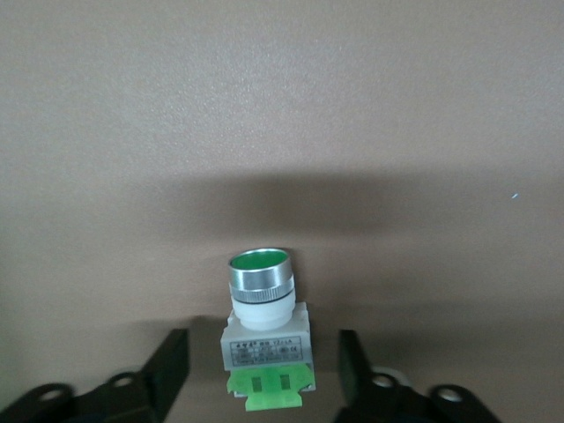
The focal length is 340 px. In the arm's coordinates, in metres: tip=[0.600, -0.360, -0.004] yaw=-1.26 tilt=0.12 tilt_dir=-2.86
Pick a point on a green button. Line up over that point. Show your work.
Green button: pixel (263, 330)
Going straight down, the gripper lands at: (263, 344)
Offset right in the picture ≈ 0.002 m
Offset up in the picture ≈ 0.018 m
Picture right, in the arm's axes = (cos(yaw), sin(yaw)) = (cos(-1.26), sin(-1.26)) = (0.306, -0.952)
Picture up, in the arm's axes = (-sin(yaw), cos(yaw)) = (0.952, 0.306)
Move = offset right * picture right + offset up * picture up = 0.002 * (0.306, -0.952) + 0.018 * (0.952, 0.306) = (0.018, 0.004) m
Target = tip + move = (0.600, -0.360) + (0.018, 0.004) = (0.618, -0.356) m
Distance to move = sqrt(0.018^2 + 0.004^2) = 0.018 m
Lined up to begin with (within 0.02 m)? 0.018 < 0.02, so yes
